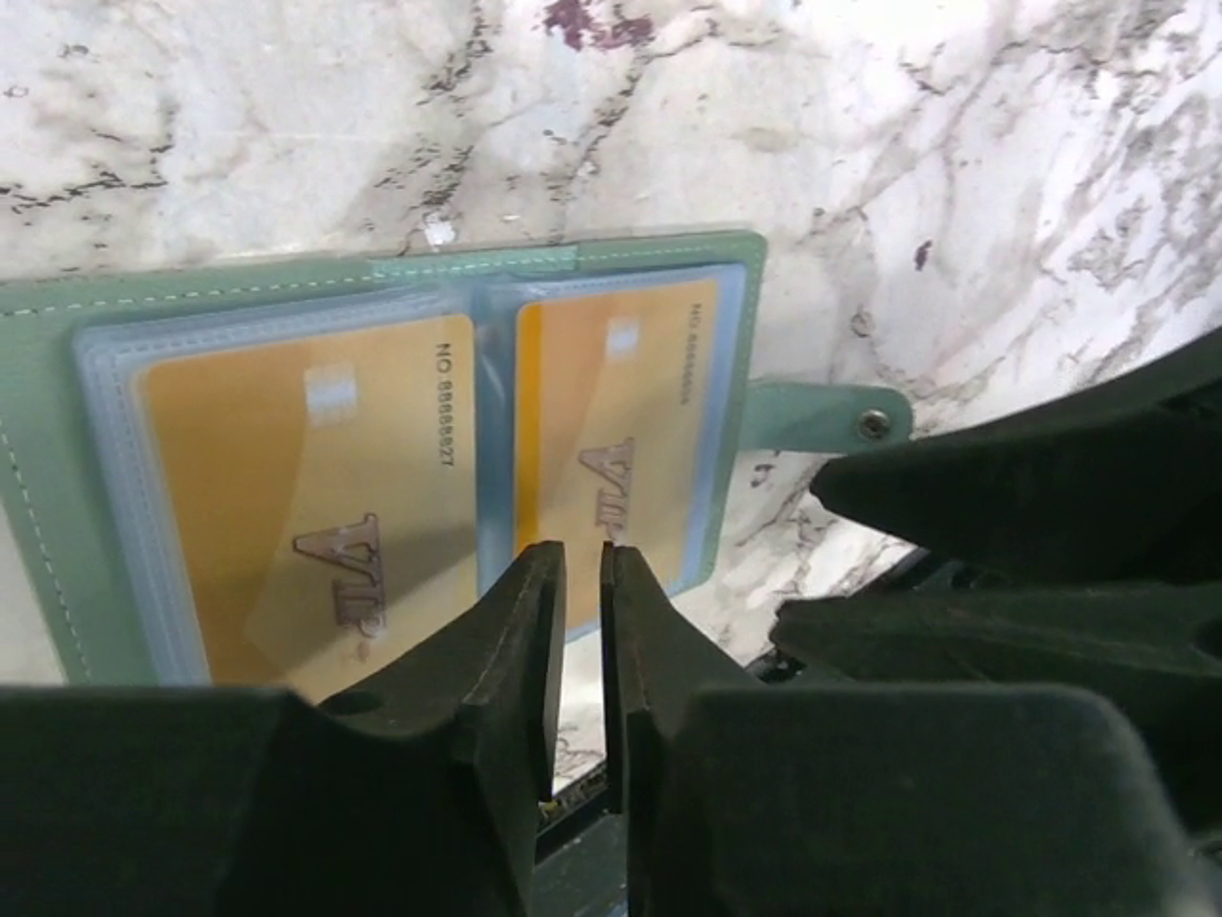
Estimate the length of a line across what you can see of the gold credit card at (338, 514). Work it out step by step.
Real span ≈ 5.3 cm
Edge pixels: (181, 540), (475, 492)
Span in the image = sqrt((475 - 181)^2 + (540 - 492)^2) = 298 px
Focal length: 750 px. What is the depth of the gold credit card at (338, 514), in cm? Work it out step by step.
Distance from the camera = focal length * real span / span in the image = 750 * 5.3 / 298 = 13.3 cm
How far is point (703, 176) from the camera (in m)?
0.173
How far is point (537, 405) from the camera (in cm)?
15.6
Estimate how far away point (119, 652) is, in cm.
12.8
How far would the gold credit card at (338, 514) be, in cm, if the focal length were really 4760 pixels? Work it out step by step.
Distance from the camera = focal length * real span / span in the image = 4760 * 5.3 / 298 = 84.7 cm
